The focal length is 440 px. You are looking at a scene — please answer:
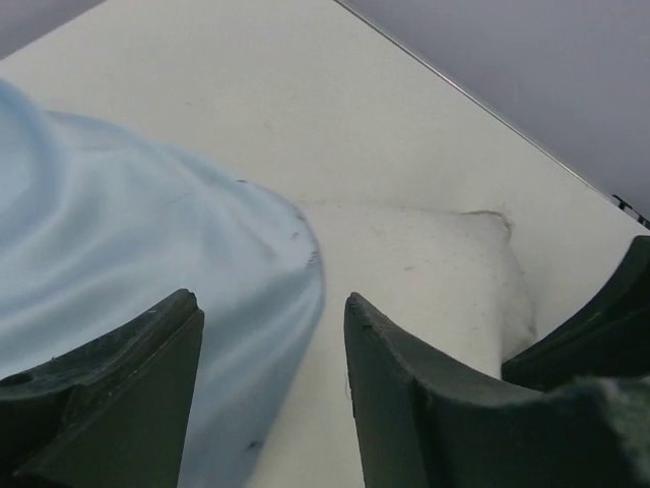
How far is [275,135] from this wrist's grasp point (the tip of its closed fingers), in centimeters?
36.1

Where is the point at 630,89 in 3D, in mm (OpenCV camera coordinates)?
(353, -179, 543)

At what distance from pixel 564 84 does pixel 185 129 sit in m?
0.469

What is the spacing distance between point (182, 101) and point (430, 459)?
47.4 centimetres

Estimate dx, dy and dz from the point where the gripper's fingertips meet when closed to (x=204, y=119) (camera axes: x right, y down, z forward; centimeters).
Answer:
(-11.0, -15.2, 31.4)

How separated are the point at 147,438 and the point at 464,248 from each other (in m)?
0.253

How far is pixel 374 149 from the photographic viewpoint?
1.679 feet

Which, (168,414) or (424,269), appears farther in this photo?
(424,269)

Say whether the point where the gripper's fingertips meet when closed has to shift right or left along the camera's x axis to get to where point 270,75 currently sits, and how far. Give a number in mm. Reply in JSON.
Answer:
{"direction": "left", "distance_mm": 45}

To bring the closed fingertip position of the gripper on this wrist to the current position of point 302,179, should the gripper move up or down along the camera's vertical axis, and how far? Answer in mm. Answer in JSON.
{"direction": "up", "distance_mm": 87}

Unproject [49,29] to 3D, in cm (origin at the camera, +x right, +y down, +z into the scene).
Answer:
(-30.3, -23.5, 45.4)

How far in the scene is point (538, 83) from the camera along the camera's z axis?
0.594 m

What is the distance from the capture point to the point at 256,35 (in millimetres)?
533

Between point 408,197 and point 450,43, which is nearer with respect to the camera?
point 408,197

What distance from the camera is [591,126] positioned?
59.4 centimetres

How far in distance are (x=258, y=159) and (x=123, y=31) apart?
0.720 ft

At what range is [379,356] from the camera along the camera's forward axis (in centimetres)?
9.2

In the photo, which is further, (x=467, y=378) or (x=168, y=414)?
(x=168, y=414)

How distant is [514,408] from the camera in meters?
0.042

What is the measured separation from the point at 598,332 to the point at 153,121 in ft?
1.374

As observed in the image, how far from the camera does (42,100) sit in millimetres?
416

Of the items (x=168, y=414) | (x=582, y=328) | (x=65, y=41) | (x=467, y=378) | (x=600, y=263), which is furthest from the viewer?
(x=600, y=263)

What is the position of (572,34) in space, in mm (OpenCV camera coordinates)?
(285, -243, 536)

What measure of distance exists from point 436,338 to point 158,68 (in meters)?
0.409

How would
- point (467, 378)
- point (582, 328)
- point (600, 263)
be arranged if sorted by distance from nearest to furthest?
point (467, 378) → point (582, 328) → point (600, 263)

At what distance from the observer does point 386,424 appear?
8.4 cm

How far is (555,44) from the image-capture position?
552 millimetres
